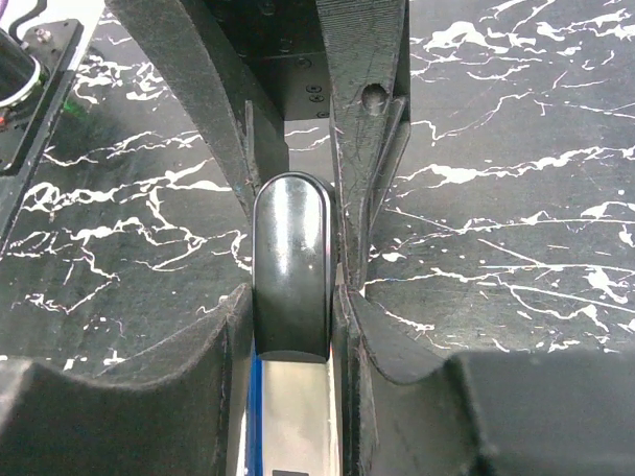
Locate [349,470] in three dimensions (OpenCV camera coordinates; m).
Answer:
(0.007, 0.051, 0.089)

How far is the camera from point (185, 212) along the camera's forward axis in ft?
0.972

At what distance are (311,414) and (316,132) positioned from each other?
0.701ft

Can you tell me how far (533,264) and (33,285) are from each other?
33.7cm

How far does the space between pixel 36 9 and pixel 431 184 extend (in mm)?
517

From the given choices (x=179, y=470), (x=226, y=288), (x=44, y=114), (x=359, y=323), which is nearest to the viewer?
(x=179, y=470)

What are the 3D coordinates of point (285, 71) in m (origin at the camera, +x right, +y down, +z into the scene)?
(-0.012, -0.062, 0.154)

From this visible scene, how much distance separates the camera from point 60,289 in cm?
29.3

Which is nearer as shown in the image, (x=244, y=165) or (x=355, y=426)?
(x=355, y=426)

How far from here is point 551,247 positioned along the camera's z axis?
226mm

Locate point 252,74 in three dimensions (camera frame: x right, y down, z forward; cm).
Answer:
(-2.4, -6.1, 15.5)

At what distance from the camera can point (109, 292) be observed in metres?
0.282

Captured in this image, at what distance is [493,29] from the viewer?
0.999 ft

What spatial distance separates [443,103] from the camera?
286mm

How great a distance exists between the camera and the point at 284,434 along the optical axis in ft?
0.452

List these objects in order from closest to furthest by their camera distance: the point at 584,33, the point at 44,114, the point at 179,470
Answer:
1. the point at 179,470
2. the point at 584,33
3. the point at 44,114

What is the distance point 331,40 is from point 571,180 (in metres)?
0.197

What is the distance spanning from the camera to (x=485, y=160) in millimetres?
259

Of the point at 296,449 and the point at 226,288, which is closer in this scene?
the point at 296,449

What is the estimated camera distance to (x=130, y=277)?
28.3 centimetres

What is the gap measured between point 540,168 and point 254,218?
0.194 metres

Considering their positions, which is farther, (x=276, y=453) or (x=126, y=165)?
(x=126, y=165)
